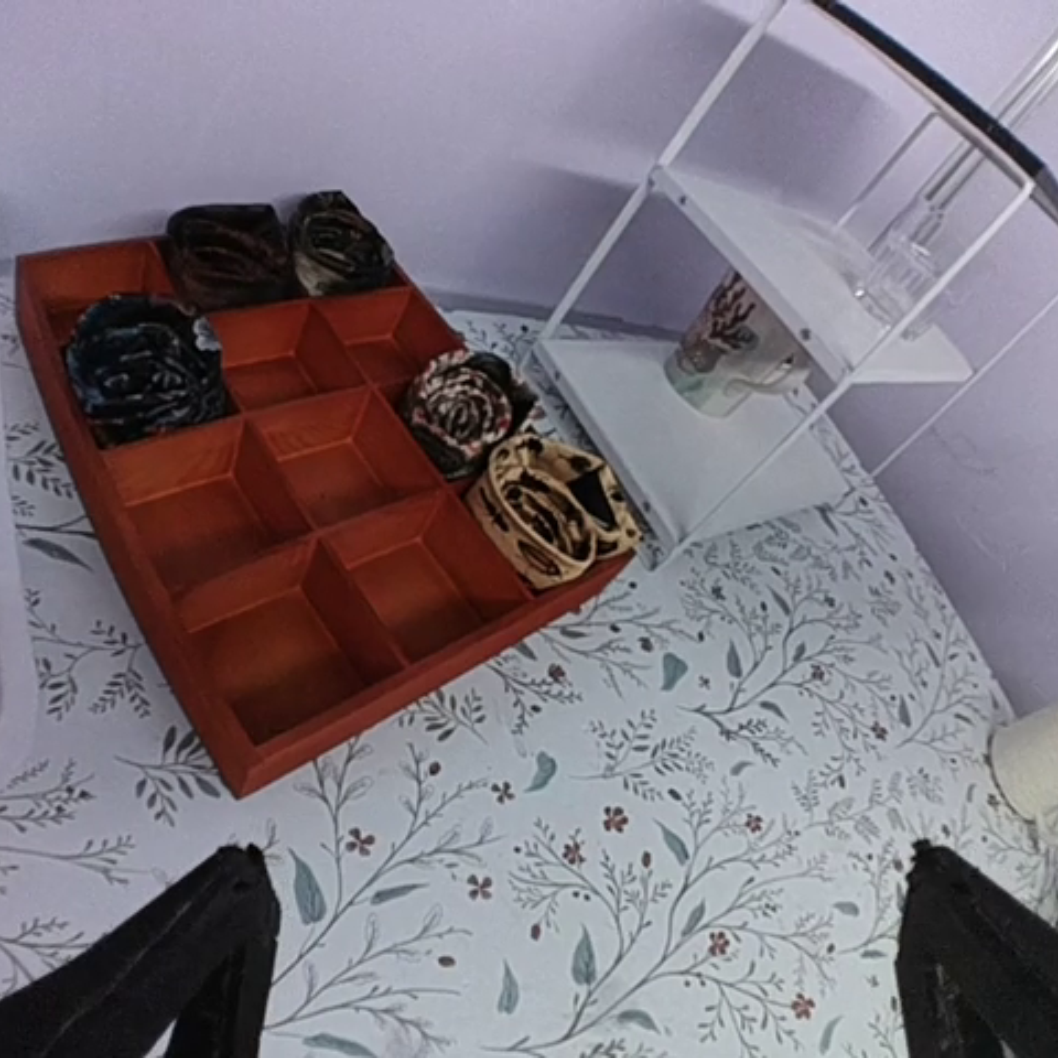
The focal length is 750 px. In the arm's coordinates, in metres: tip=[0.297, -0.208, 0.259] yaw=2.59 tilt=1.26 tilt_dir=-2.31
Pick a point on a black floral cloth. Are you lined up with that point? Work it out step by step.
Black floral cloth: at (139, 358)
Going straight down, the gripper lands at: (276, 1004)
Offset right in the image ≈ -0.154 m
Offset up in the image ≈ 0.262 m
Image right, in the arm's axes = (cos(yaw), sin(yaw)) = (cos(2.59), sin(2.59)) = (-0.852, 0.524)
Image up, in the arm's axes = (-sin(yaw), cos(yaw)) = (-0.524, -0.852)
Move = offset right · image right + offset up · image up = -0.154 · (-0.852, 0.524) + 0.262 · (-0.524, -0.852) = (-0.006, -0.304) m
Goal = tip + move = (0.297, -0.208) + (-0.006, -0.304) = (0.291, -0.512) m
Length of the move = √((-0.006)² + (-0.304)²) = 0.304 m
Lined up (within 0.02 m)? 0.304 ≥ 0.02, so no
